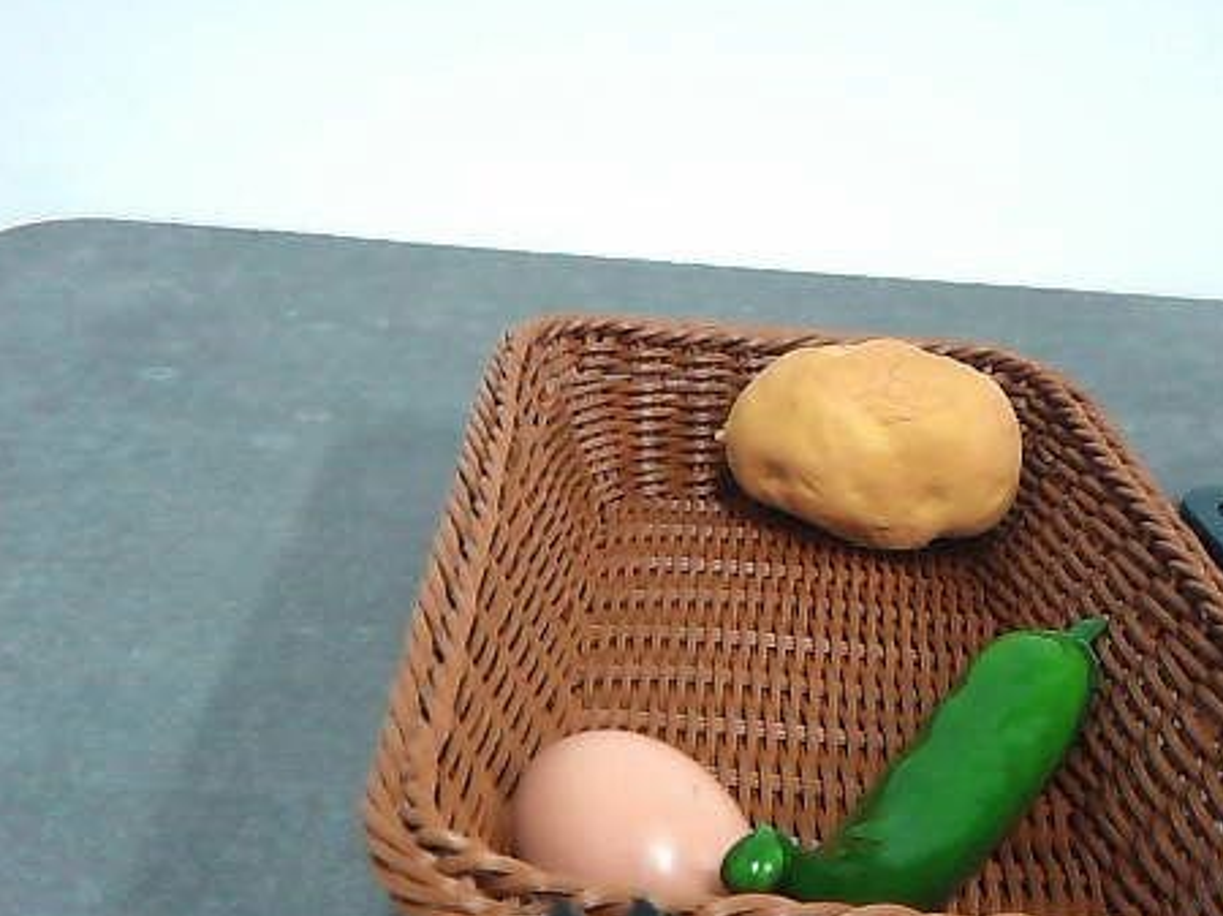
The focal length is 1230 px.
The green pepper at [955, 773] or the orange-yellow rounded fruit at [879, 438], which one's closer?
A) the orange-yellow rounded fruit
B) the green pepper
B
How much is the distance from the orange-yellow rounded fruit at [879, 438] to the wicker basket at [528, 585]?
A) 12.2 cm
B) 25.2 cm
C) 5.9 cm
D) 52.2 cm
A
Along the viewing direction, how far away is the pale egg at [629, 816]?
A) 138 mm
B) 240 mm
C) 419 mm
B
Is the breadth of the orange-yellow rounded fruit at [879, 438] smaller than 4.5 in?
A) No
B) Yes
B
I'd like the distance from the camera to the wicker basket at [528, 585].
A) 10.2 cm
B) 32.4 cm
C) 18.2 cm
B
